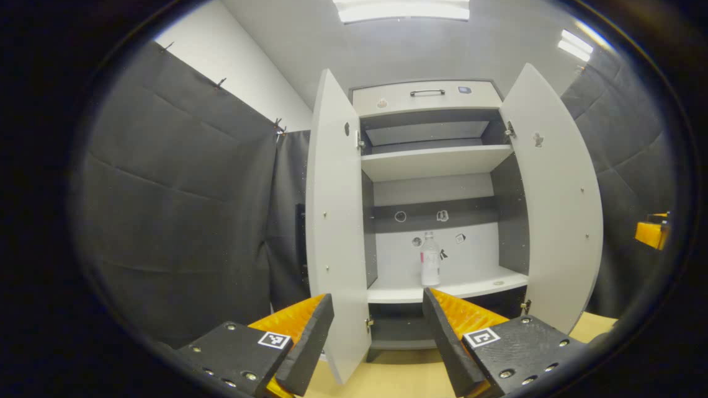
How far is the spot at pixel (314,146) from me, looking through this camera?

~311mm

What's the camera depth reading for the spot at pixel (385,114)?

~616mm

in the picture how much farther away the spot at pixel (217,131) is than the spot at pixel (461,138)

~135mm

